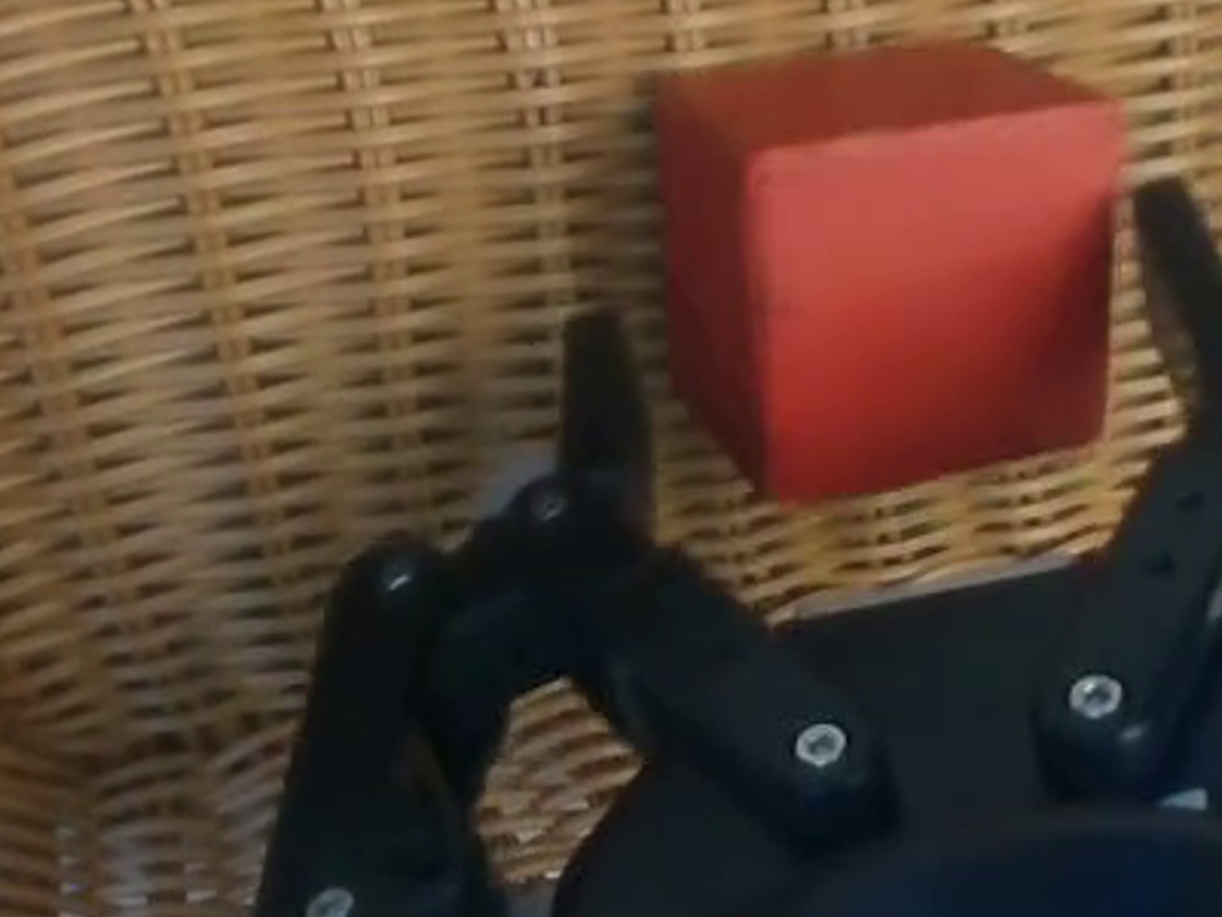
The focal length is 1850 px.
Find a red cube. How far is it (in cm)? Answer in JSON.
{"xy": [884, 218], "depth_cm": 24.2}
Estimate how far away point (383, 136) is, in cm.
27.4
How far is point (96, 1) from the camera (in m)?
0.256
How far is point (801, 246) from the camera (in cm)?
24.1
